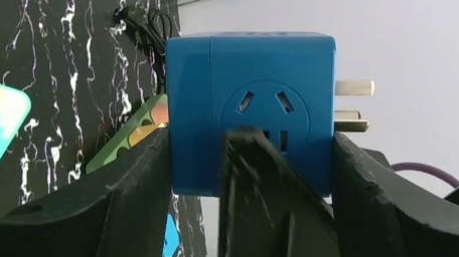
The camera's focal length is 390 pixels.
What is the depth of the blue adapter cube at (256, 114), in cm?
13.1
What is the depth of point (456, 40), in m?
0.842
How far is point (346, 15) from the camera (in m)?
0.916
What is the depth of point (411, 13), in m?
0.877
